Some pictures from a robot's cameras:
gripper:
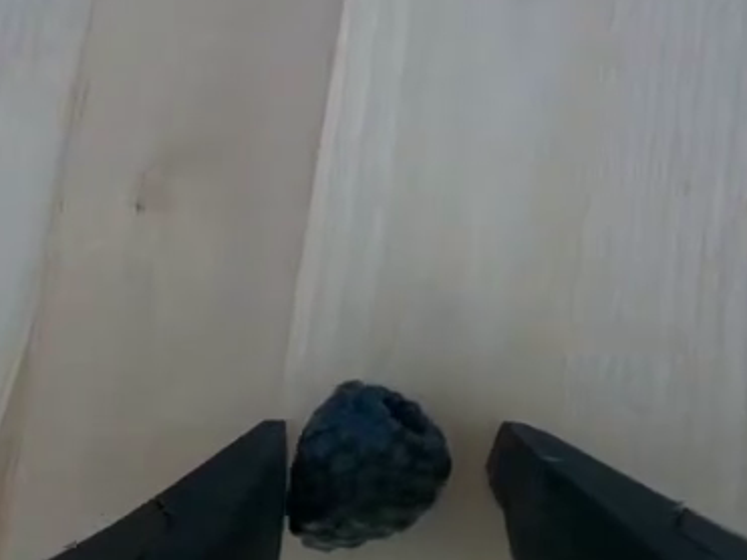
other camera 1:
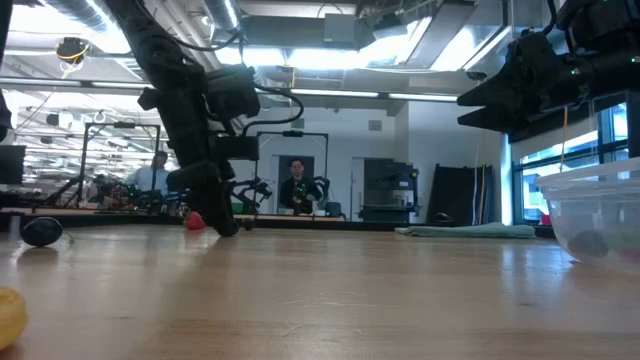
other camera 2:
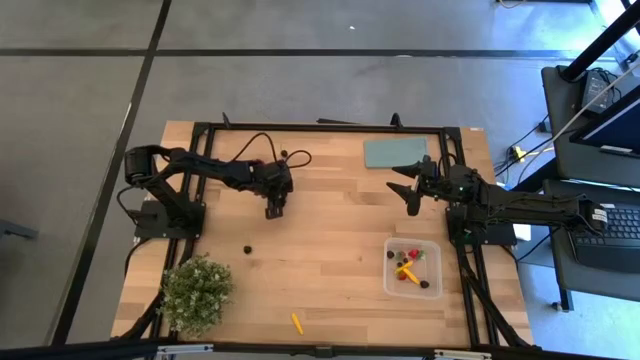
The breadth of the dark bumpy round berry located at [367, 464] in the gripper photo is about 22 mm.
